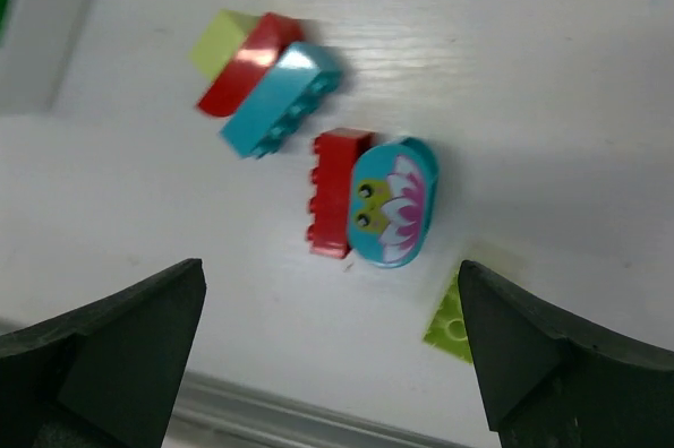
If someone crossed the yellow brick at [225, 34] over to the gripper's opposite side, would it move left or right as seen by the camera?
right
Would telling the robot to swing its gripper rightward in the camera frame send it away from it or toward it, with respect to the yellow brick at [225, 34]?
away from it
